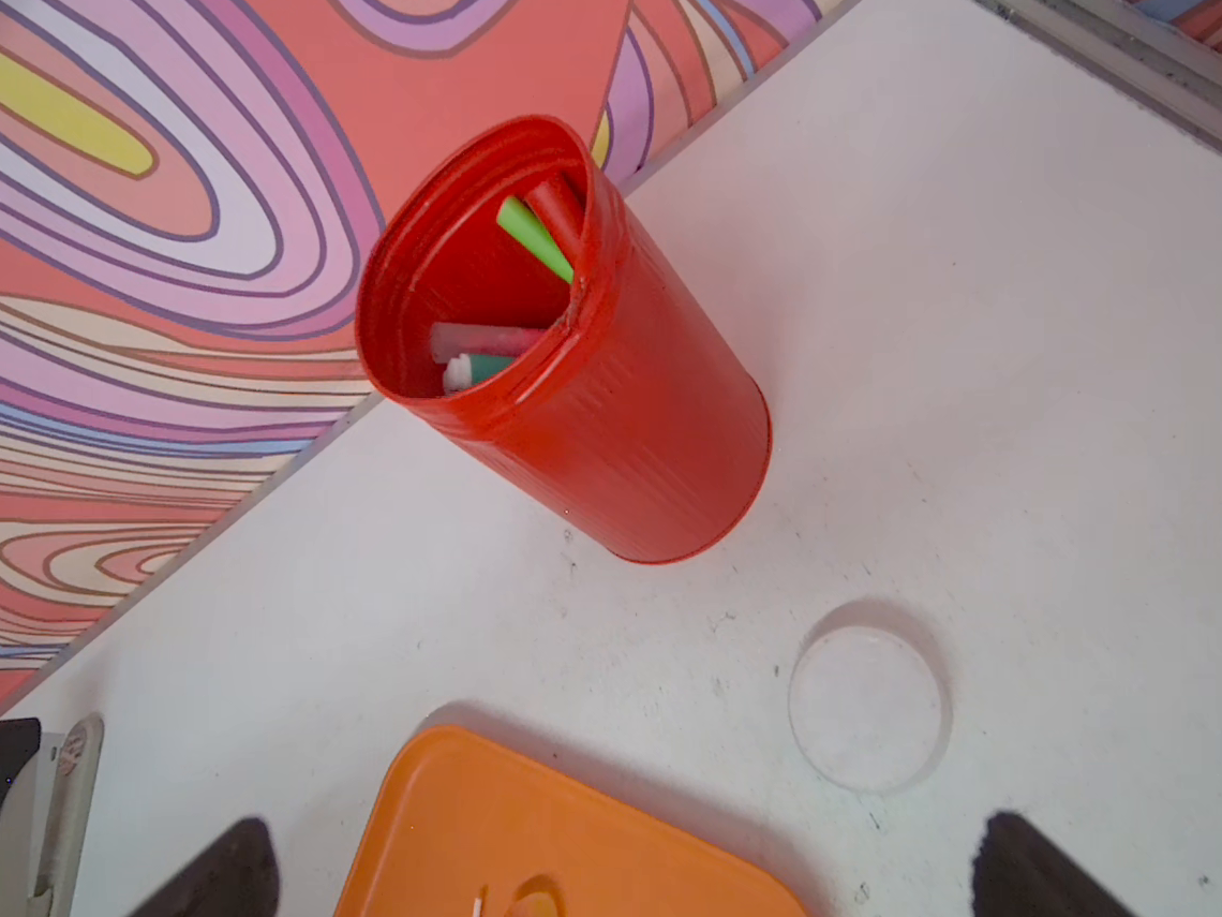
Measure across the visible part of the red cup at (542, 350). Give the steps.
True size ≈ 18.1 cm
Edges: (421, 184), (691, 554)
Apparent size = sqrt((691 - 421)^2 + (554 - 184)^2) = 458 px
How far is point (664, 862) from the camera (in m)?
0.280
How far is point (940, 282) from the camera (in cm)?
32.7
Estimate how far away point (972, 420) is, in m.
0.294
